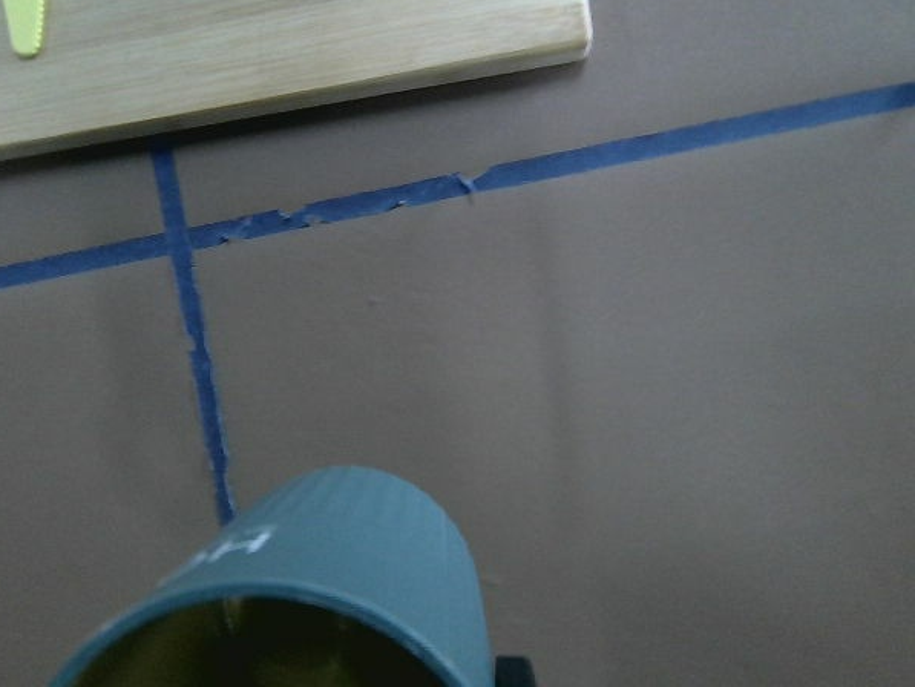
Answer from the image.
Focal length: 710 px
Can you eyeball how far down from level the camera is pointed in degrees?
86°
